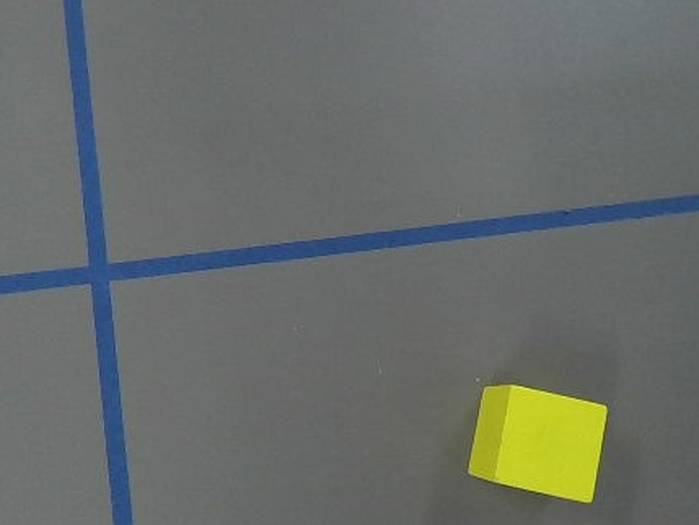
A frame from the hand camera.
I'm curious how wide the small matte bright-yellow cube is.
A) 6.2 centimeters
B) 4.1 centimeters
A) 6.2 centimeters

what is distance of the small matte bright-yellow cube to the camera
A) 54.7 centimeters
B) 37.7 centimeters
C) 79.6 centimeters
B) 37.7 centimeters

